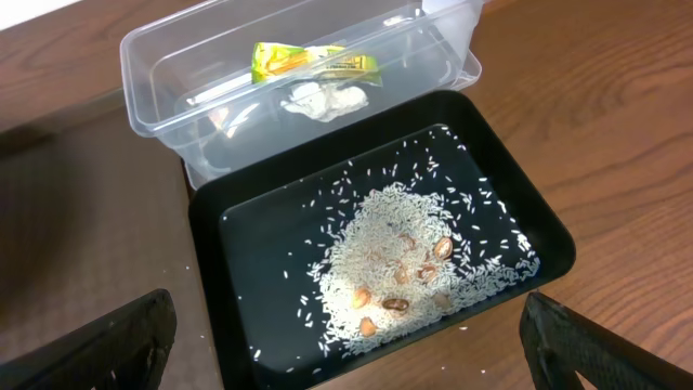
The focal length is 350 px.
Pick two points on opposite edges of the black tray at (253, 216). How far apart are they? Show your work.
True size: about 27.3 cm
Edge pixels: (207, 306), (525, 175)
Size in the image = sqrt((525 - 207)^2 + (306 - 175)^2) = 344 px
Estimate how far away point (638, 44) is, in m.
0.360
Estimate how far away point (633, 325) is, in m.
0.254
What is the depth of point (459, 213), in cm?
30.5
